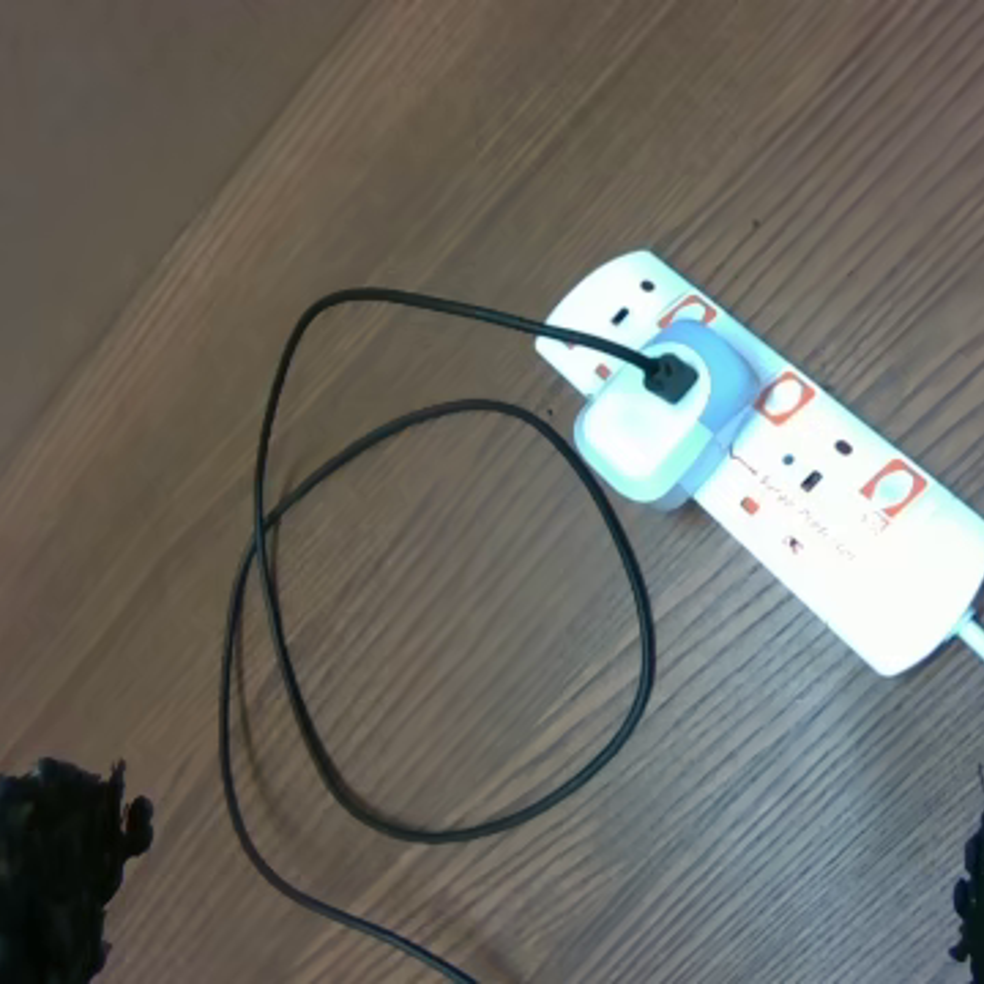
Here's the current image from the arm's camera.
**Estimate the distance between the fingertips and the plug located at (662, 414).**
24.6 centimetres

